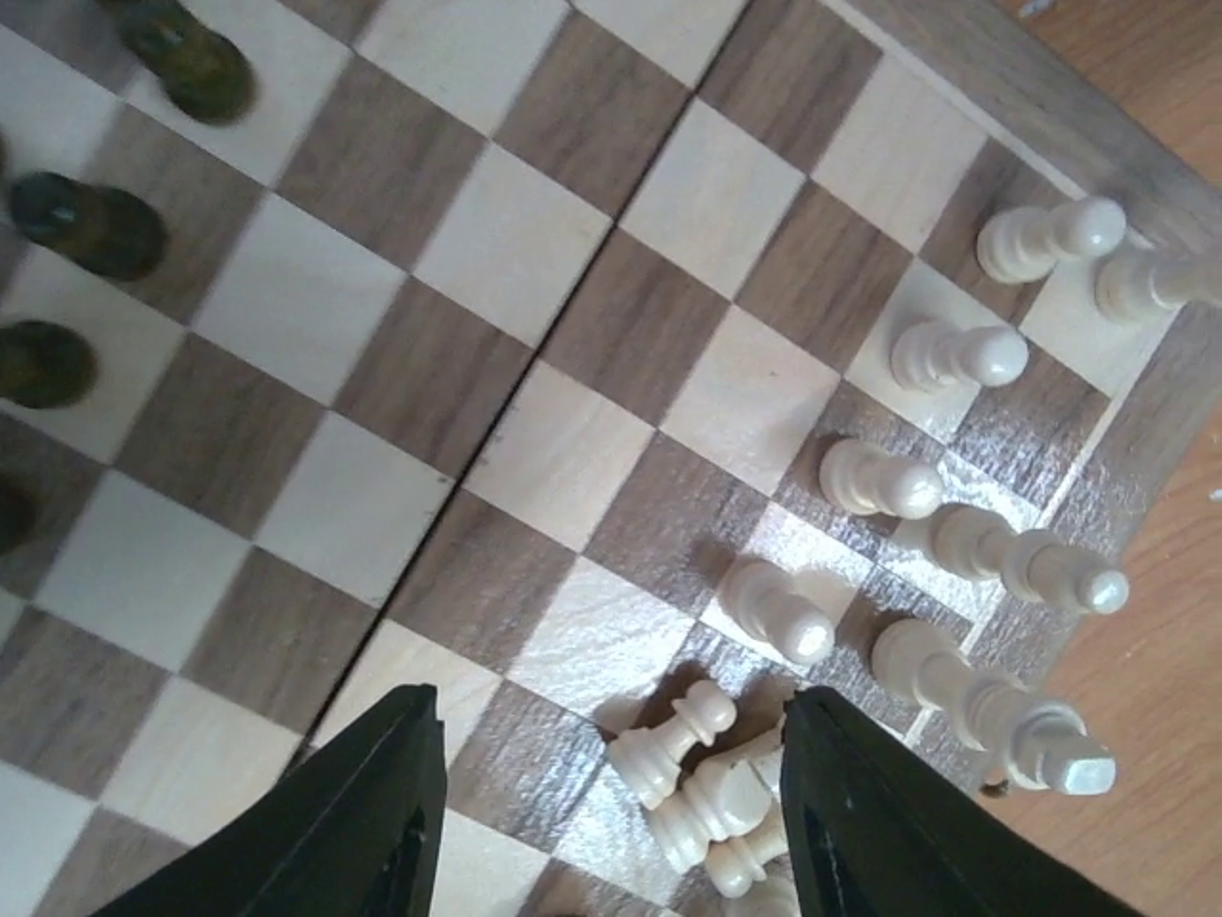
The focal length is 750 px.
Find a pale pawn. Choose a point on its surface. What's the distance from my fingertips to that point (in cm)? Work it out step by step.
Where the fingertips would meet: pixel (615, 734), depth ≈ 9.5 cm
Pale pawn: pixel (1024, 243), depth ≈ 15.2 cm
Ahead = object depth − fingertip depth = 15.2 − 9.5 = 5.7 cm
Right of the fingertips ≈ 8.5 cm
Down from the fingertips ≈ -7.9 cm
Distance = √(ahead² + right² + down²) = √(5.7² + 8.5² + (-7.9)²) = 12.9 cm
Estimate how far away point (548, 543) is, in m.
0.155
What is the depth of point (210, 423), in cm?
14.3
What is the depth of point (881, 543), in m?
0.167
